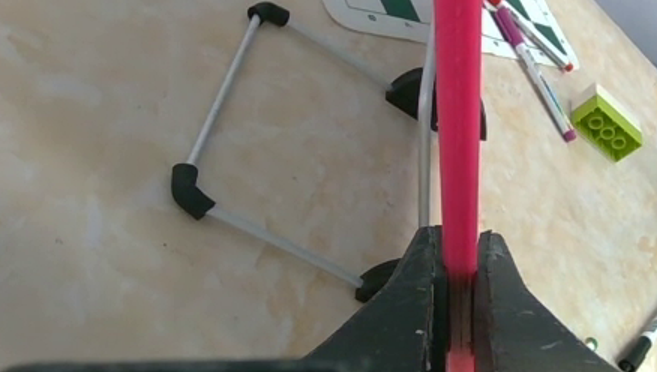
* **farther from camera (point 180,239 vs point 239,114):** point 239,114
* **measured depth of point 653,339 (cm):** 44
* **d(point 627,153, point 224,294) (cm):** 44
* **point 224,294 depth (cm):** 29
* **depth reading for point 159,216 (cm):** 29
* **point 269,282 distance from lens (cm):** 30
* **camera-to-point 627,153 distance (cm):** 57
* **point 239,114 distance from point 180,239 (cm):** 8
